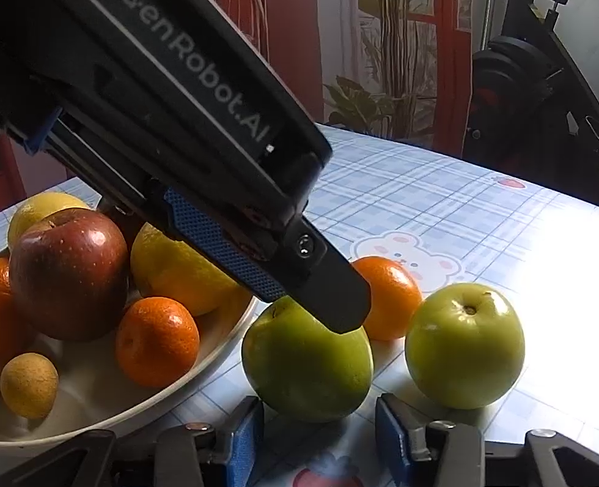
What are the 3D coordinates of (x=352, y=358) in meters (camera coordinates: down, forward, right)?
(0.035, 0.140, 0.016)

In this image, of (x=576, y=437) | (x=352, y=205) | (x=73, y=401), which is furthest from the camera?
(x=352, y=205)

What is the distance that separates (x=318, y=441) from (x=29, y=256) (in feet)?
0.457

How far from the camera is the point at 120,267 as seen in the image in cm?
19.1

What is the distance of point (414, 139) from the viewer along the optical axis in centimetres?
104.4

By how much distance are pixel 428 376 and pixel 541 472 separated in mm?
89

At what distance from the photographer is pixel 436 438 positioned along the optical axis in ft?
0.298

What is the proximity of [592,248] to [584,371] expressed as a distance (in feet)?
0.403

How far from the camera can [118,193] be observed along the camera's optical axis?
0.492ft

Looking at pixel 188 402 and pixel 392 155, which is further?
pixel 392 155

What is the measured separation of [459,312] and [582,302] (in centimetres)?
12.2

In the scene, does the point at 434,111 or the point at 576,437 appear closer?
the point at 576,437

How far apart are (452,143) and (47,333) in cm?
106.7

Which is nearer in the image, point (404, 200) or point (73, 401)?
point (73, 401)

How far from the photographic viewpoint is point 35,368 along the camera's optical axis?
158 mm

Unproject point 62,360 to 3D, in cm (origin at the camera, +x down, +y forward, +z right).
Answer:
(5.1, 18.8, -11.0)

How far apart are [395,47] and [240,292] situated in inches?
34.94

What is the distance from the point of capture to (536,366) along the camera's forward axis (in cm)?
18.6

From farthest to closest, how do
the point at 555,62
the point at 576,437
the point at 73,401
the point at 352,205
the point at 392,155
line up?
the point at 555,62, the point at 392,155, the point at 352,205, the point at 73,401, the point at 576,437

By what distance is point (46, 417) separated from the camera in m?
0.162

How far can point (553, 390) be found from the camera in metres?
0.173

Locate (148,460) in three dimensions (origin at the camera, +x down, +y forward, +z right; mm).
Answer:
(42, 81, -30)

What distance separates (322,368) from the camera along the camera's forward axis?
136 millimetres
